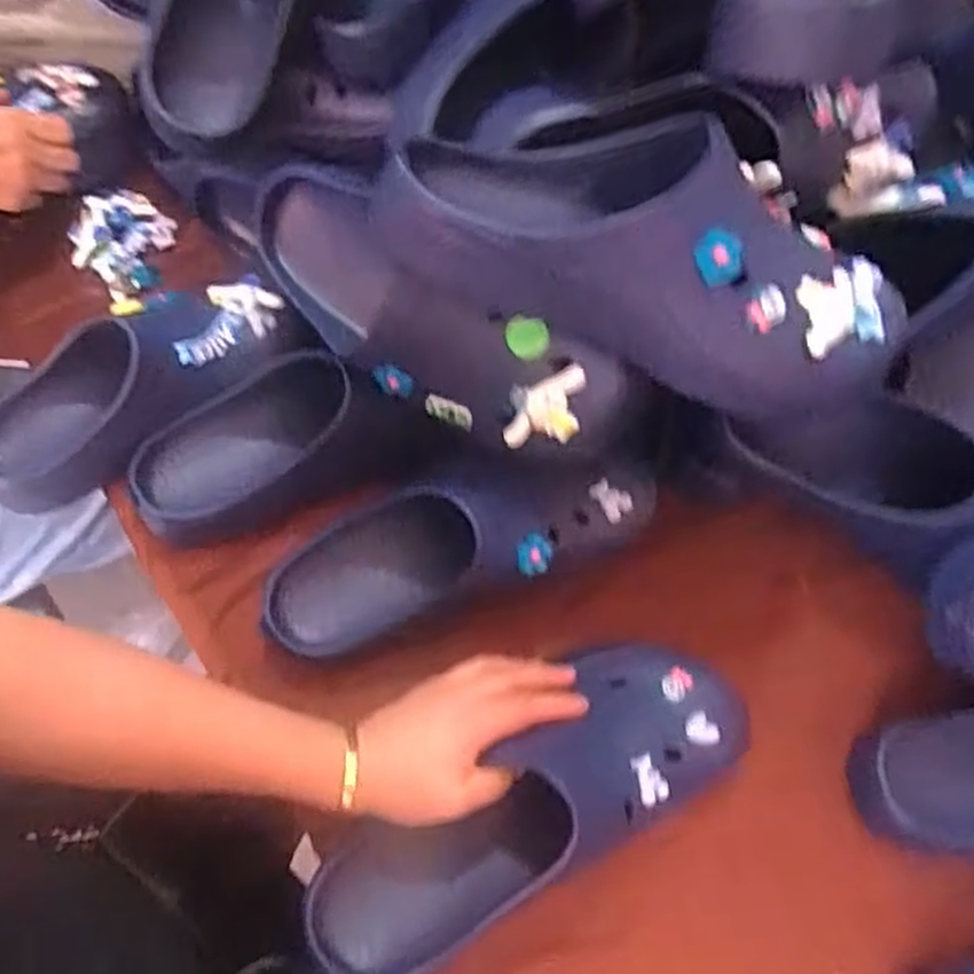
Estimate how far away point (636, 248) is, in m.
0.411
